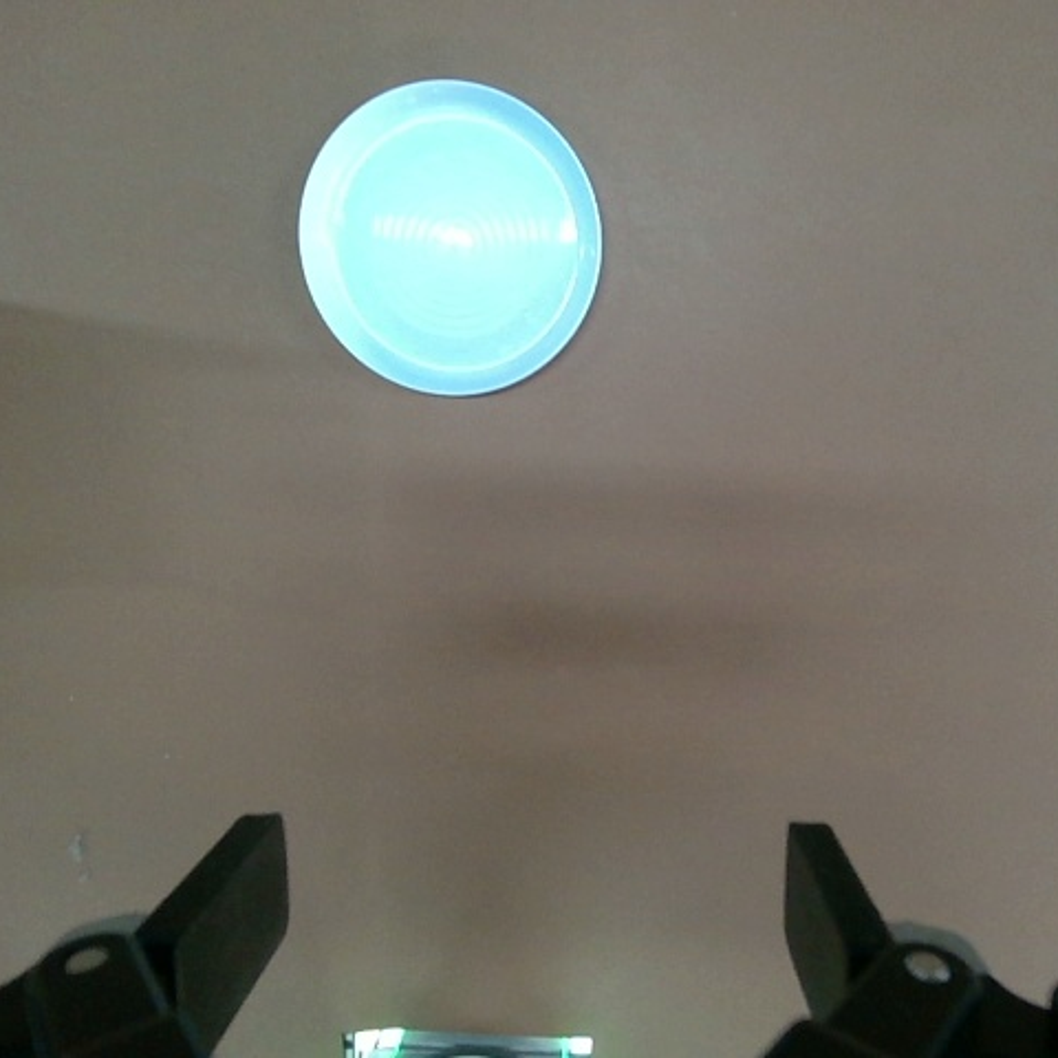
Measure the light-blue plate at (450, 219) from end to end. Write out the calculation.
Actual size ≈ 18.8 cm
Endpoints: (450, 80), (450, 395)
Size in the image = 395 - 80 = 315 px
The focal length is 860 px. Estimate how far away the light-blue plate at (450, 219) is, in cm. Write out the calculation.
Depth = focal length × actual size / size in the image = 860 × 18.8 / 315 = 51.3 cm
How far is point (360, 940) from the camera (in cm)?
65.7
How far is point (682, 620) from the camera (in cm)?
59.9
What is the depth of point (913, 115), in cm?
52.3
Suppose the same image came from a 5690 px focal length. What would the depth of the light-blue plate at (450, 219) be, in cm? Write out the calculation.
Depth = focal length × actual size / size in the image = 5690 × 18.8 / 315 = 339.6 cm
